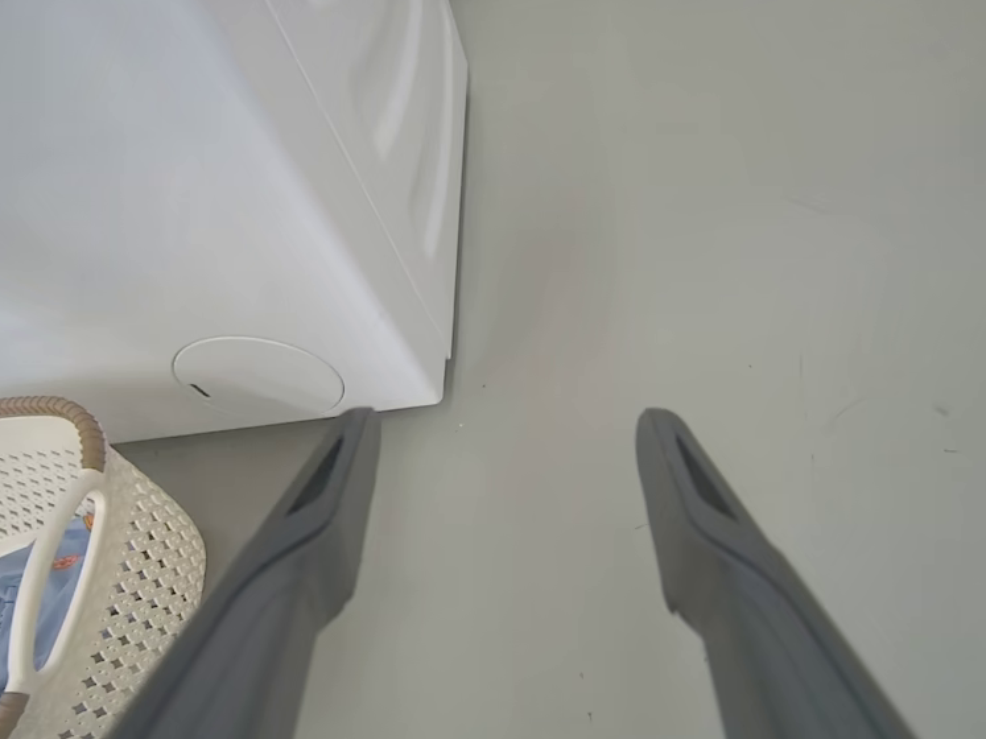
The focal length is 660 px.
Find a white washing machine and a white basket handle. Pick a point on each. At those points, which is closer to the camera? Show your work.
White washing machine: pixel (91, 114), depth ~ 25.6 cm
White basket handle: pixel (91, 483), depth ~ 33.7 cm
Comparison: 25.6 < 33.7
Closer to the camera: white washing machine
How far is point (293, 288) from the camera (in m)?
0.348
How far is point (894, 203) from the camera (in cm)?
47.2
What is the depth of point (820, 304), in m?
0.442
